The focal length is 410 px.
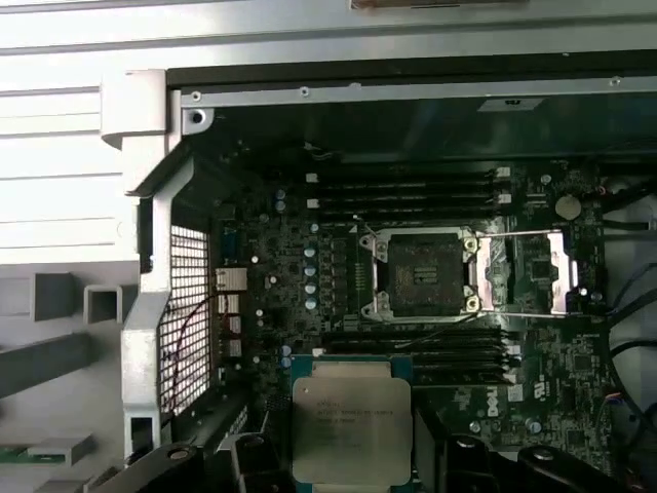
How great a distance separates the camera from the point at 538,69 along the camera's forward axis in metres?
0.180

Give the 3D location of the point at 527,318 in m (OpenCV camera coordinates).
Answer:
(0.160, 0.054, 0.324)

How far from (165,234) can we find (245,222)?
137mm

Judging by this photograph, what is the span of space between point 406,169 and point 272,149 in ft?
0.364

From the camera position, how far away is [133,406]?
0.594ft

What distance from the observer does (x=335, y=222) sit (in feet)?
1.086

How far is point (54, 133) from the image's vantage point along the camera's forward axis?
0.365m

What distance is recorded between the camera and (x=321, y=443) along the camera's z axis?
14.7 cm

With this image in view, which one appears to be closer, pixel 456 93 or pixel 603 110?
pixel 456 93

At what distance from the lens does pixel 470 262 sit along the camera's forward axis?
321 mm

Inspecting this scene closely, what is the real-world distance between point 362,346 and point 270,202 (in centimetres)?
13.8

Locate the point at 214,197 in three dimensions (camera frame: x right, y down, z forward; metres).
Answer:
(-0.072, -0.034, 0.262)

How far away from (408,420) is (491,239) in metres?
0.211

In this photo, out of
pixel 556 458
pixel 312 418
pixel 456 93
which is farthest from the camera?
pixel 456 93

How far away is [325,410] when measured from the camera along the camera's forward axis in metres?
0.148

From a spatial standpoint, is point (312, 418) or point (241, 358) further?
point (241, 358)

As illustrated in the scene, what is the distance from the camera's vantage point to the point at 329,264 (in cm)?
33.0

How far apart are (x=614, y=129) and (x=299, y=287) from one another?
0.791 feet

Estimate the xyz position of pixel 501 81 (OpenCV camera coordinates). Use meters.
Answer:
(0.078, -0.076, 0.181)

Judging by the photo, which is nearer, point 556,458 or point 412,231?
point 556,458

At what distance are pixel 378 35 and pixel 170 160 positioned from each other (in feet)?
0.827

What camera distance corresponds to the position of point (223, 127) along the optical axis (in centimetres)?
21.3

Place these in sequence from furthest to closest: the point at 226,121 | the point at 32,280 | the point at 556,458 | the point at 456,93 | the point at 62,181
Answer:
1. the point at 62,181
2. the point at 32,280
3. the point at 226,121
4. the point at 456,93
5. the point at 556,458
